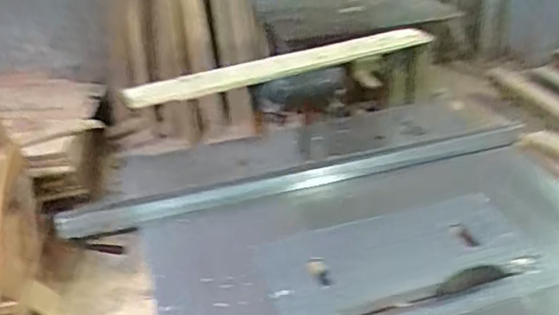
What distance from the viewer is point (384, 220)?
3.511ft

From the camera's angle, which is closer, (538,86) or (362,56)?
(362,56)

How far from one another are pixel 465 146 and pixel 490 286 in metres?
0.353

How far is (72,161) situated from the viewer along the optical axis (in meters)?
2.117

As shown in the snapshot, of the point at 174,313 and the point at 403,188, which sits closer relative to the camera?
the point at 174,313

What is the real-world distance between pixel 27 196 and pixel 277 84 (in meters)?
0.952

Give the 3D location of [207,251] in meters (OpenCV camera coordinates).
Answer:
(-0.136, 0.179, 1.097)

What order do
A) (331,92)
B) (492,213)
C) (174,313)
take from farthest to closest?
(331,92)
(492,213)
(174,313)

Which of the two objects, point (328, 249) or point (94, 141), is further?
point (94, 141)

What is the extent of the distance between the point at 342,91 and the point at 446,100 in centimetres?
31.1

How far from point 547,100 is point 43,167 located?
6.247 feet

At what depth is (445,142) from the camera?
115.7 cm

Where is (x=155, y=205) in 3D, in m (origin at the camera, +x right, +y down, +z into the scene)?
(-0.235, 0.092, 1.092)

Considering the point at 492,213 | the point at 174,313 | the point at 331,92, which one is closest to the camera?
the point at 174,313

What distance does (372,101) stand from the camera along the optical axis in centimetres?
179.3

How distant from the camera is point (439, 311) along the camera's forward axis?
0.873 m

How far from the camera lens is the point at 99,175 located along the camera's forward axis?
238.8 centimetres

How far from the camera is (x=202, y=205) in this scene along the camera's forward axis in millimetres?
1173

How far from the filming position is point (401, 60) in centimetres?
169.3

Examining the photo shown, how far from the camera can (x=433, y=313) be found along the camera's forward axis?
873mm

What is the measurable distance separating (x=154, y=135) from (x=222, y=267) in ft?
6.040

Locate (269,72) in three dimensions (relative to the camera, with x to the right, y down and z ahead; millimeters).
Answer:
(-31, -255, 1734)

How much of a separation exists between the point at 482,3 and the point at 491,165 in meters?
1.671
